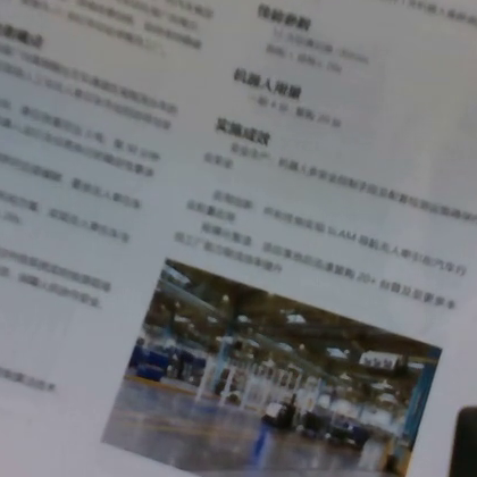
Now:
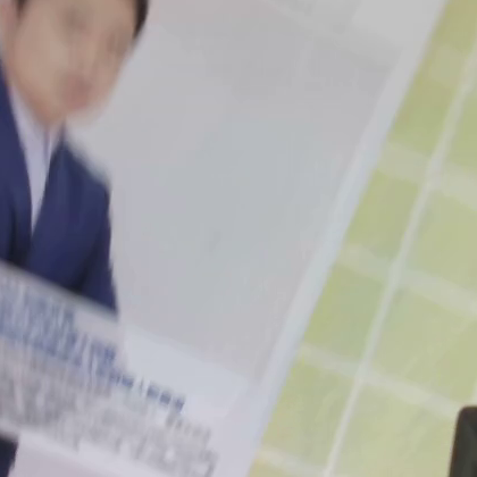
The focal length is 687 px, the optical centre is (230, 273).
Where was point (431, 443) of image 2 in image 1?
out of view
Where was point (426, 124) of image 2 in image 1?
out of view
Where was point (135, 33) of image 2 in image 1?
out of view
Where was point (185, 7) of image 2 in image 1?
out of view
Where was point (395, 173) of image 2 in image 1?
out of view
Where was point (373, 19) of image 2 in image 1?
out of view
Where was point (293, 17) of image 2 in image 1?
out of view
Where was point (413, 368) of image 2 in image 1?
out of view
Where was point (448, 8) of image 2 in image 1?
out of view
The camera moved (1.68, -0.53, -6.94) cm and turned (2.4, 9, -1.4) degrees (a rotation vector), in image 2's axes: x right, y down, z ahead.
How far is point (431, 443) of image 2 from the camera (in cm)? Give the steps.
Same point in image 1: out of view, so can't triangulate
Estimated depth ≈ 28.1 cm
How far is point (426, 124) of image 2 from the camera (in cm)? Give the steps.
Same point in image 1: out of view, so can't triangulate
Estimated depth ≈ 28.5 cm
